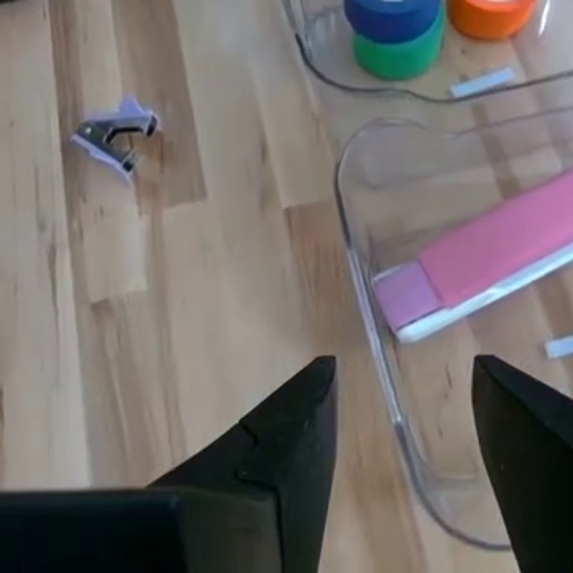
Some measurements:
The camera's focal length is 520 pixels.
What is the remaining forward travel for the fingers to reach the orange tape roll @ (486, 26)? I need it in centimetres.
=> ~28.6 cm
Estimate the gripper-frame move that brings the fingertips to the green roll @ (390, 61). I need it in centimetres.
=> 0.7 cm to the right, 7.5 cm up and 26.7 cm forward
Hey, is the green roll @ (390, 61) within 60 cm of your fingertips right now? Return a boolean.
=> true
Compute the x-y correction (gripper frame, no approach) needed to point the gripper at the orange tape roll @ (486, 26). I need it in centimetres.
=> 7.1 cm to the right and 9.8 cm up
